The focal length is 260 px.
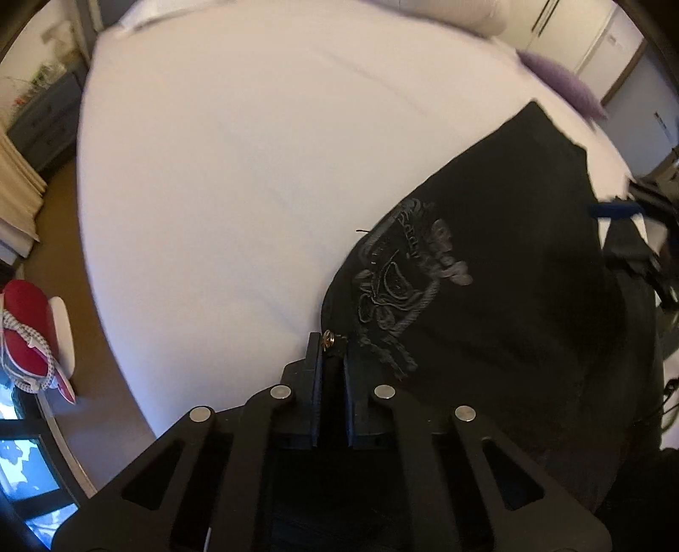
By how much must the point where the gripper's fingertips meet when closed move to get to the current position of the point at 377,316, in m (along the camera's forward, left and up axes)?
(0.008, -0.023, 0.014)

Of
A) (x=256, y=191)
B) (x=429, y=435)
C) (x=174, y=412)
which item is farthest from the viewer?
(x=256, y=191)

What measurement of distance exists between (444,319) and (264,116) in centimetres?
21.2

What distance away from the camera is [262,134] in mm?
186

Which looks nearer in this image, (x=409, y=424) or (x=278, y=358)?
(x=409, y=424)

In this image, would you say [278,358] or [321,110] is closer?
[278,358]

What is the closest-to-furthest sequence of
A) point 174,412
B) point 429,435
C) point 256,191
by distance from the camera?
point 429,435
point 174,412
point 256,191

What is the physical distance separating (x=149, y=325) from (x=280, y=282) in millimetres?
88

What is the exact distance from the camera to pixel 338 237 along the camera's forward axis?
0.162 meters

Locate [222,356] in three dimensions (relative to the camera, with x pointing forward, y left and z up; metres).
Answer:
(0.130, 0.061, -0.043)

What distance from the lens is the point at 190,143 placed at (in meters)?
0.176

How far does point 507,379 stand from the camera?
0.392ft

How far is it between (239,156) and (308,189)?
0.063m

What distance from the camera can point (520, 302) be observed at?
0.129 meters

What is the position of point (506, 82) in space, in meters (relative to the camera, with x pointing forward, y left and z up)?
(0.351, -0.364, 0.414)

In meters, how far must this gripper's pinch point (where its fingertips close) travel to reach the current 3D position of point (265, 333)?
0.038

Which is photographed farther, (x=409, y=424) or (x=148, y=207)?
(x=148, y=207)

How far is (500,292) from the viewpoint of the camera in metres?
0.132

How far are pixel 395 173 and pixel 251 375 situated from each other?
6.72 inches

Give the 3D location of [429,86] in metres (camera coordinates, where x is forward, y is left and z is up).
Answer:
(0.255, -0.120, 0.243)

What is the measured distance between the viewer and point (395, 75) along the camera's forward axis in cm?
25.2

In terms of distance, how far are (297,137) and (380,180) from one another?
0.075 metres

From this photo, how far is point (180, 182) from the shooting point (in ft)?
0.533

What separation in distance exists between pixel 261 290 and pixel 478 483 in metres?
0.135

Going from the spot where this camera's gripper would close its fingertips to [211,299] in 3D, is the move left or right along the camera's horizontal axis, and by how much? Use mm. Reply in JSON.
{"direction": "left", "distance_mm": 70}

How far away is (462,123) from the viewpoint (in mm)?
233

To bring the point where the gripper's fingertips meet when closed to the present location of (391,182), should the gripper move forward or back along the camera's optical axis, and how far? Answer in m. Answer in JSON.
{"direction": "forward", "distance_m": 0.053}
